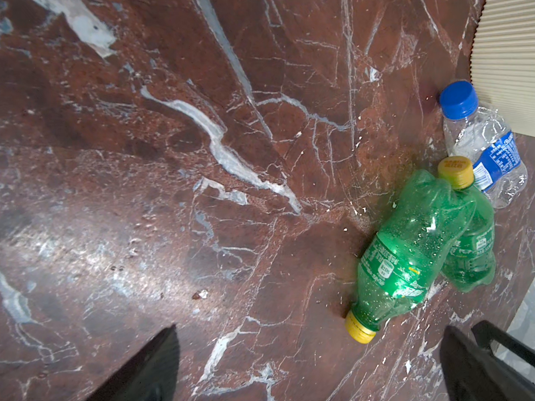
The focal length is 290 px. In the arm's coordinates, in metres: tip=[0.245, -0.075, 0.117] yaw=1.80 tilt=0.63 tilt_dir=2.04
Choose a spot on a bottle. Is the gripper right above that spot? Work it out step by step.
Bottle: at (478, 133)
Where the gripper would land: (201, 218)
Offset right in the picture ~ 0.263 m
Offset up in the picture ~ 0.029 m
Picture right, in the arm's axes = (cos(yaw), sin(yaw)) = (cos(1.80), sin(1.80)) = (-0.227, 0.974)
Picture up, in the arm's axes = (-sin(yaw), cos(yaw)) = (-0.974, -0.227)
Move = offset right * picture right + offset up * picture up = 0.263 * (-0.227, 0.974) + 0.029 * (-0.974, -0.227) = (-0.088, 0.250) m
Goal = tip + move = (0.245, -0.075) + (-0.088, 0.250) = (0.157, 0.175) m
Length of the move = sqrt((-0.088)**2 + 0.250**2) = 0.265 m
Lined up (within 0.02 m)? 0.265 >= 0.02, so no
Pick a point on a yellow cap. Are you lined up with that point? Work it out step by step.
Yellow cap: at (360, 333)
Where the gripper would land: (201, 218)
Offset right in the picture ~ 0.123 m
Offset up in the picture ~ -0.136 m
Picture right, in the arm's axes = (cos(yaw), sin(yaw)) = (cos(1.80), sin(1.80)) = (-0.227, 0.974)
Picture up, in the arm's axes = (-sin(yaw), cos(yaw)) = (-0.974, -0.227)
Move = offset right * picture right + offset up * picture up = 0.123 * (-0.227, 0.974) + (-0.136) * (-0.974, -0.227) = (0.105, 0.151) m
Goal = tip + move = (0.245, -0.075) + (0.105, 0.151) = (0.350, 0.076) m
Length of the move = sqrt(0.105**2 + 0.151**2) = 0.184 m
Lined up (within 0.02 m)? 0.184 >= 0.02, so no
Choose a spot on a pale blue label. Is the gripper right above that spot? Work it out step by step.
Pale blue label: at (498, 160)
Where the gripper would land: (201, 218)
Offset right in the picture ~ 0.288 m
Offset up in the picture ~ 0.002 m
Picture right, in the arm's axes = (cos(yaw), sin(yaw)) = (cos(1.80), sin(1.80)) = (-0.227, 0.974)
Picture up, in the arm's axes = (-sin(yaw), cos(yaw)) = (-0.974, -0.227)
Move = offset right * picture right + offset up * picture up = 0.288 * (-0.227, 0.974) + 0.002 * (-0.974, -0.227) = (-0.067, 0.280) m
Goal = tip + move = (0.245, -0.075) + (-0.067, 0.280) = (0.178, 0.205) m
Length of the move = sqrt((-0.067)**2 + 0.280**2) = 0.288 m
Lined up (within 0.02 m)? 0.288 >= 0.02, so no
